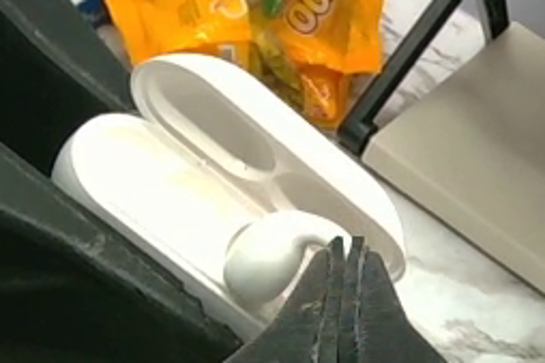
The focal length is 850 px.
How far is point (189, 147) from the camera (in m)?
0.165
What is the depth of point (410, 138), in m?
0.609
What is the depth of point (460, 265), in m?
0.576
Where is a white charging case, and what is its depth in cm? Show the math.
Pixel: (213, 157)
Endpoints: (177, 274), (304, 123)
Size in pixels = sqrt((304 - 177)**2 + (274 - 123)**2) = 197 px
Physical size ~ 3.7 cm
Distance = focal length * physical size / size in pixels = 850 * 3.7 / 197 = 16.0 cm
